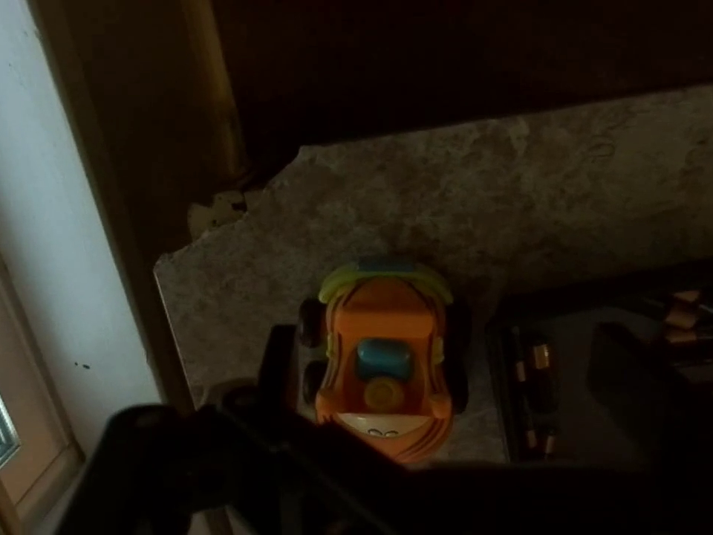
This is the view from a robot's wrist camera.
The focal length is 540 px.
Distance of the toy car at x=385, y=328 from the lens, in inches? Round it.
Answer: 10 in
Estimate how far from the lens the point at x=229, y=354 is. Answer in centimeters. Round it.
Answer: 35 cm
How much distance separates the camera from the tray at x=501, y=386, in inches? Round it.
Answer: 11 in
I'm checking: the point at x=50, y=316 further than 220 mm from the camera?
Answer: yes
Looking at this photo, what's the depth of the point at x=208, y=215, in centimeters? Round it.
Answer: 34 cm
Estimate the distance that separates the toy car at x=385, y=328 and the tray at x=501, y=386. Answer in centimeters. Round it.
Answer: 7 cm
